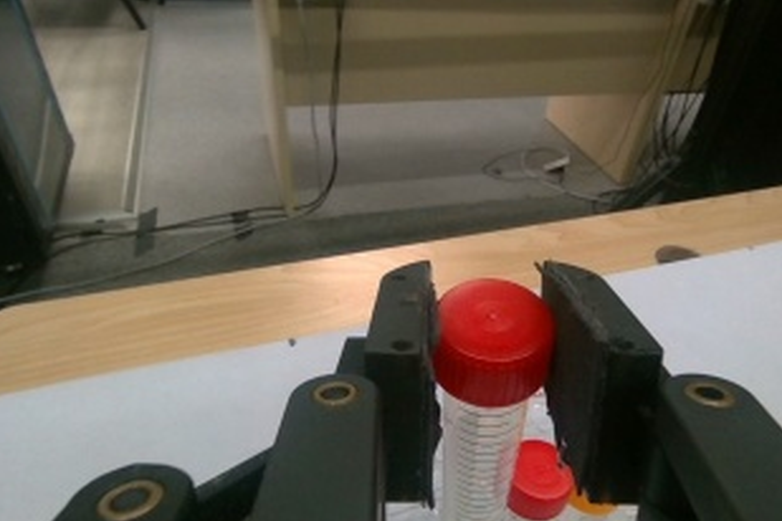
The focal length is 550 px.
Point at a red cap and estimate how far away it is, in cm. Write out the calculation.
Location: (542, 484)
Edges: (534, 520), (551, 446)
Size in pixels = √((551 − 534)² + (520 − 446)²) = 76 px
Real size ≈ 2.1 cm
Distance = focal length × real size ÷ size in pixels = 550 × 2.1 ÷ 76 = 15.2 cm
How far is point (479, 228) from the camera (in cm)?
167.4
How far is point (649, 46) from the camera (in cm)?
161.1
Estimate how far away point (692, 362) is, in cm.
37.0
